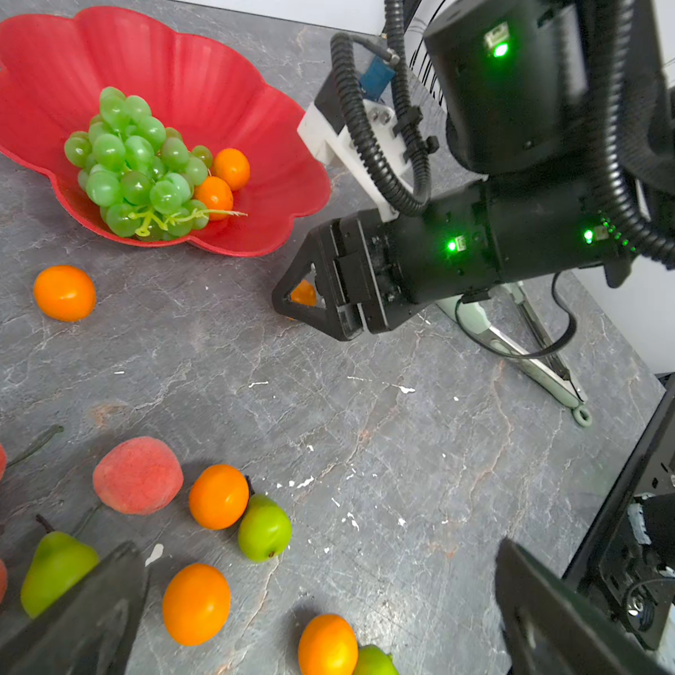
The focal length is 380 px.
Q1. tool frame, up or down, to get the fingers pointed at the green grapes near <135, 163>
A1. up

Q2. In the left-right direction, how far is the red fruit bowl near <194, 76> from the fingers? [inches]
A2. left 4.6in

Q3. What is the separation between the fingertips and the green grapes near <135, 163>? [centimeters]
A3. 24.5cm

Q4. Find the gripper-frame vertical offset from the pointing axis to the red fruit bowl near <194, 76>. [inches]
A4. up 5.5in

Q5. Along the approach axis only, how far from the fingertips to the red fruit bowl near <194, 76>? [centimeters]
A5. 37.2cm

